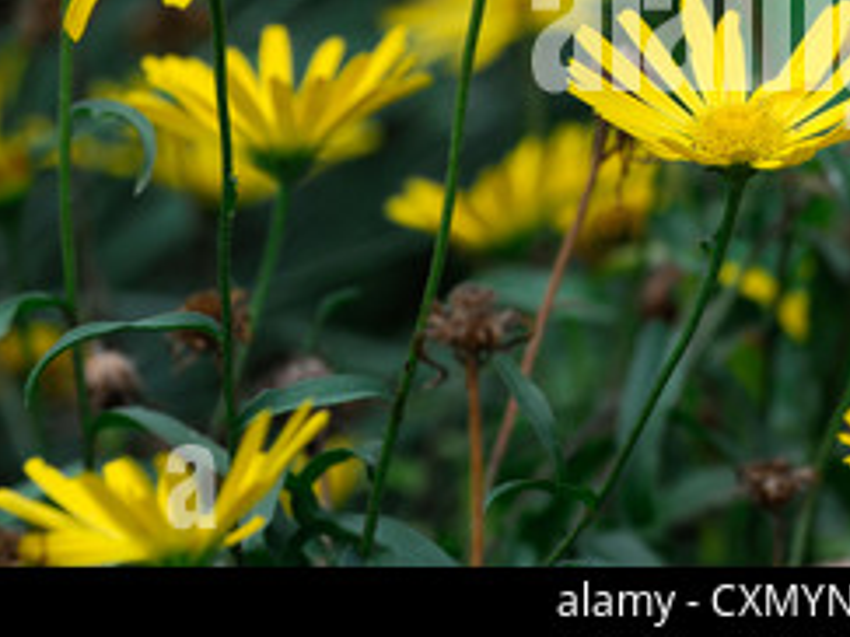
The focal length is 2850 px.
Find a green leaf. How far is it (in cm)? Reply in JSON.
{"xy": [120, 327], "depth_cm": 38.0}
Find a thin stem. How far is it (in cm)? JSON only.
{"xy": [68, 47], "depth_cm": 40.3}
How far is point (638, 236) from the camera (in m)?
0.54
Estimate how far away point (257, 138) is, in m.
0.44
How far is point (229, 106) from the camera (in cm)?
43.1
